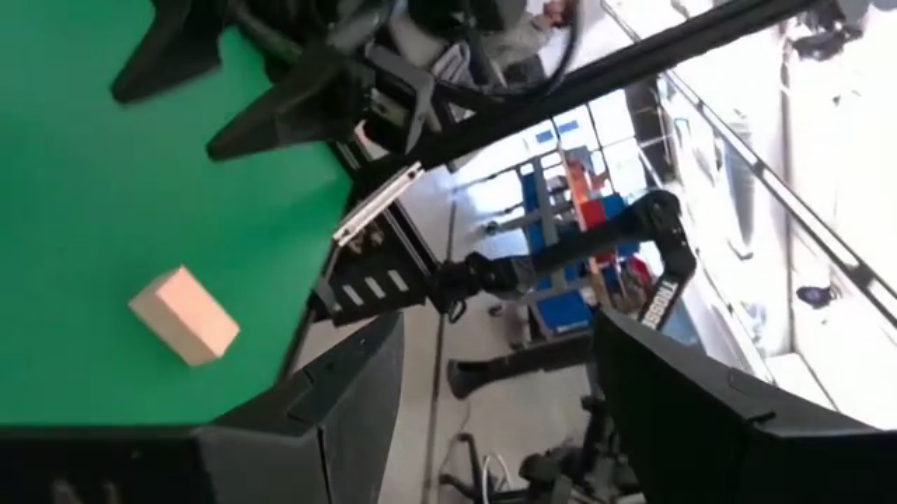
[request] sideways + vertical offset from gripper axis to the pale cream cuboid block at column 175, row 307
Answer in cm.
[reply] 19 centimeters to the left, 7 centimeters down.
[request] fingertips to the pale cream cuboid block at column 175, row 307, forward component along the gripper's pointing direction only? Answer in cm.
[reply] 16 centimeters.
